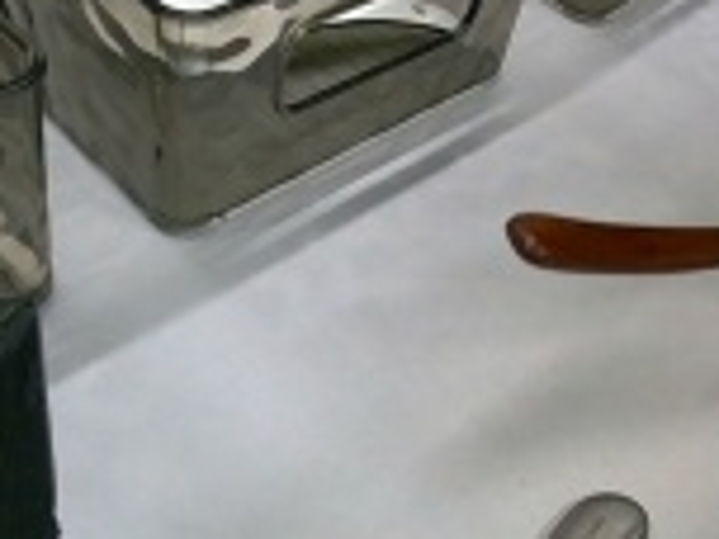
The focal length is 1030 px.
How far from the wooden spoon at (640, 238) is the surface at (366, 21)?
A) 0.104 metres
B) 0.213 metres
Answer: A)
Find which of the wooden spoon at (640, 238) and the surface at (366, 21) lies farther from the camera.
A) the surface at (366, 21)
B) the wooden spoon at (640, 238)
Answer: A)
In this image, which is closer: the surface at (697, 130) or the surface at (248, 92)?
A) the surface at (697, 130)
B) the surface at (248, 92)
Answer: B)
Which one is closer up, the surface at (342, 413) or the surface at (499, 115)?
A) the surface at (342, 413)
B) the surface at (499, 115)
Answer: A)
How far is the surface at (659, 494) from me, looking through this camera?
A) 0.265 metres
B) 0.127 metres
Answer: A)
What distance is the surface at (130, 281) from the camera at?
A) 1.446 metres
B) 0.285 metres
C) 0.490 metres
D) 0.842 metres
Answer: B)
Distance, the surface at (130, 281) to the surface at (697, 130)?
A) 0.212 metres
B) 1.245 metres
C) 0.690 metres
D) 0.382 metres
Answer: A)
